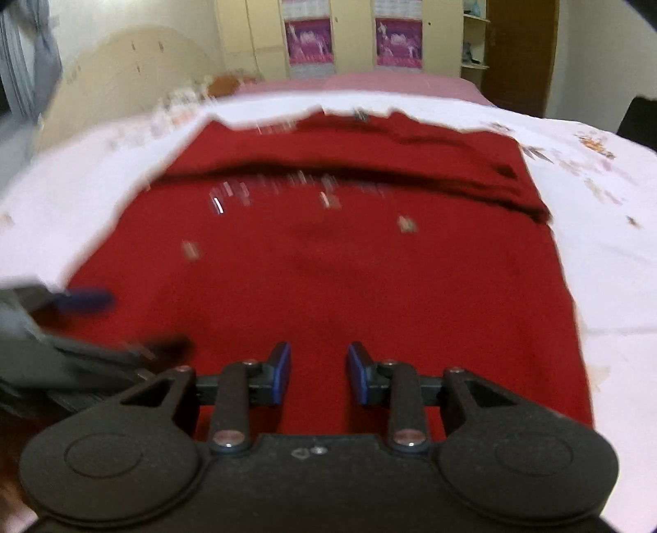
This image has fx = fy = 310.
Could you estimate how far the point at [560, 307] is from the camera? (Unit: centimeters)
Roughly 16.3cm
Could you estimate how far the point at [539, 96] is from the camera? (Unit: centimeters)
Roughly 220.9cm
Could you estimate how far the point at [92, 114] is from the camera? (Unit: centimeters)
Roughly 101.6cm
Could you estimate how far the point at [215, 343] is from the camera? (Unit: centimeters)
Roughly 17.1cm
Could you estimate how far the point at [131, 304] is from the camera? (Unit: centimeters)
Roughly 19.6cm
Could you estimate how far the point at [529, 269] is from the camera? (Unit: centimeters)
Roughly 18.9cm
